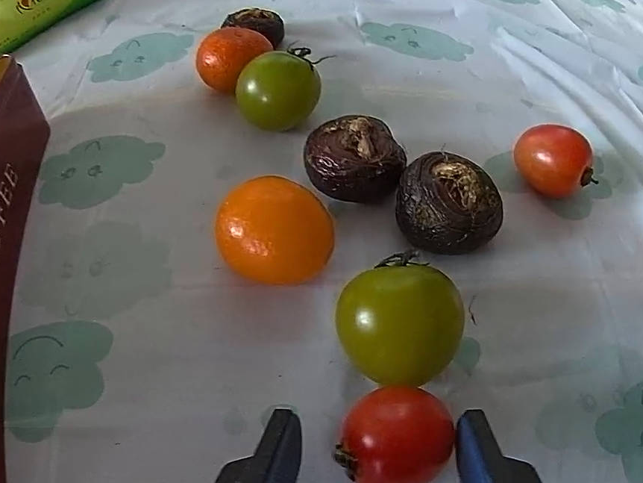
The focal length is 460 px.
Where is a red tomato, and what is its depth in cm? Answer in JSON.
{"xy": [397, 435], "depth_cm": 11.0}
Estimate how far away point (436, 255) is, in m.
0.169
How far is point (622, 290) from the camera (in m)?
0.172
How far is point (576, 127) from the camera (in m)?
0.218
